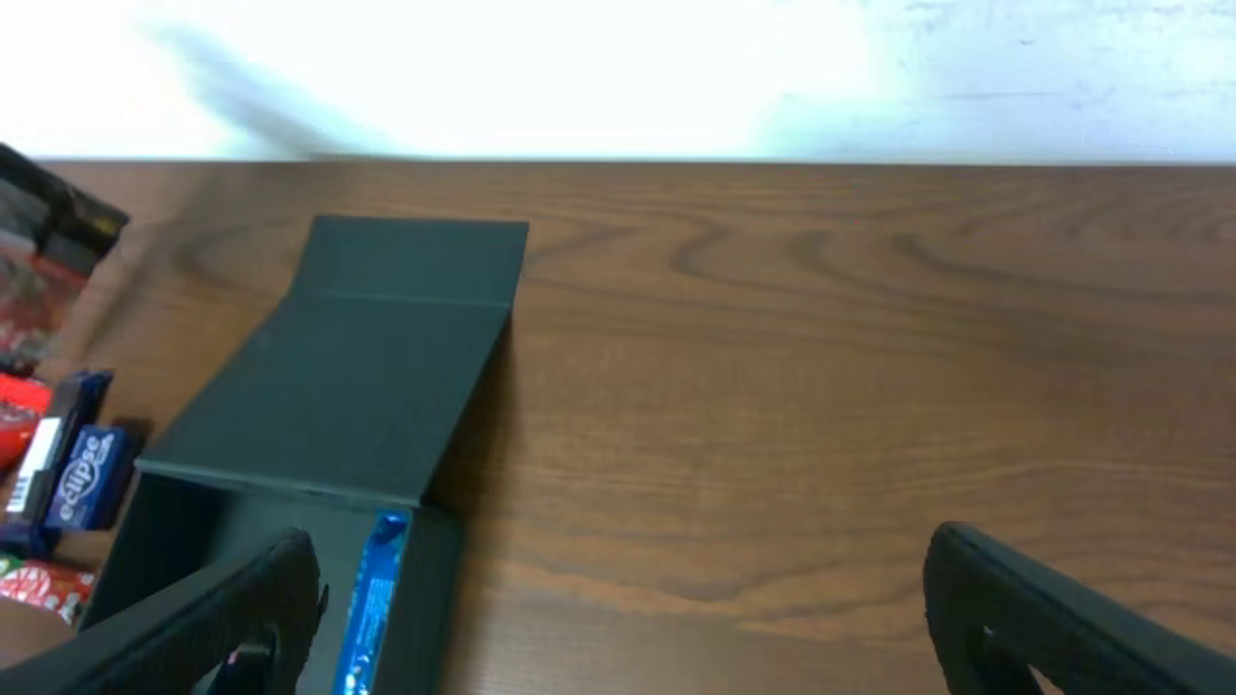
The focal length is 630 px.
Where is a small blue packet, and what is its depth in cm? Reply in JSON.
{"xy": [91, 479], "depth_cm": 46.6}
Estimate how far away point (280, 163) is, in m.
0.590
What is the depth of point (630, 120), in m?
0.515
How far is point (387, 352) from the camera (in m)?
0.466
